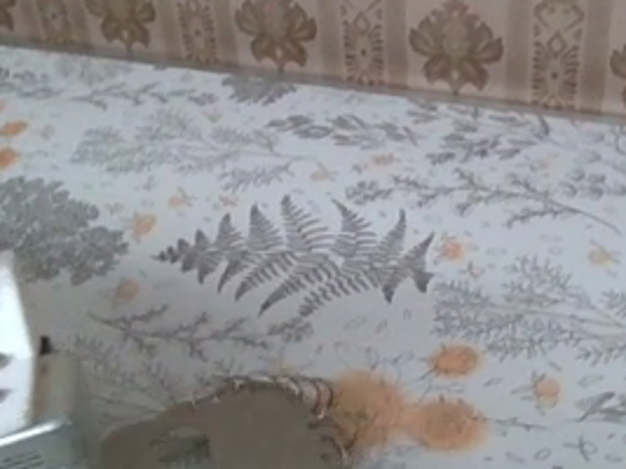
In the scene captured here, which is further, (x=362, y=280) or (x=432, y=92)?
(x=432, y=92)

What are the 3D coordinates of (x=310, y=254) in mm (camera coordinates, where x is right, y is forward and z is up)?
(-1, 518, -11)

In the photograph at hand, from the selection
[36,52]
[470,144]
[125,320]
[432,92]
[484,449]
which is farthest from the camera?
[36,52]

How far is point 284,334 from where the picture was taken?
0.472 meters

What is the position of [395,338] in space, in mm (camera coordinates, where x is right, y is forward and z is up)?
(41, 462, -52)

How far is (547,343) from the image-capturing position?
0.449 m

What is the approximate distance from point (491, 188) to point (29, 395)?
0.363m

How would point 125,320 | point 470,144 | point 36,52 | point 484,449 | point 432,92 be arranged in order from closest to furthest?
point 484,449
point 125,320
point 470,144
point 432,92
point 36,52

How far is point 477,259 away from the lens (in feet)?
1.643

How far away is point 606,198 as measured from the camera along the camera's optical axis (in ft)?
1.738

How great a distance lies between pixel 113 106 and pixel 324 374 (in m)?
0.310

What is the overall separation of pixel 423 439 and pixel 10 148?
37.1 centimetres

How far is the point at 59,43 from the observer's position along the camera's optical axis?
0.790 meters

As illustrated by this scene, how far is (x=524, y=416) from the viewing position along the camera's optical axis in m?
0.418

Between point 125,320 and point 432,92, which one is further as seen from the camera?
point 432,92

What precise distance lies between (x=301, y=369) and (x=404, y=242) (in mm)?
106

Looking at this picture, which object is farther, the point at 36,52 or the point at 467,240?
the point at 36,52

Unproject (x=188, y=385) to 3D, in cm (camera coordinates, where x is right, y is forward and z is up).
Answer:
(-6.0, 45.2, -7.3)

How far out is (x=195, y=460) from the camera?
1.369 ft

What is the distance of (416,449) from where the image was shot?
1.346ft

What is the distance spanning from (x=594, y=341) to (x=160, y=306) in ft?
0.738

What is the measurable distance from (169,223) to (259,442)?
0.587 feet

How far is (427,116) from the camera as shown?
616mm
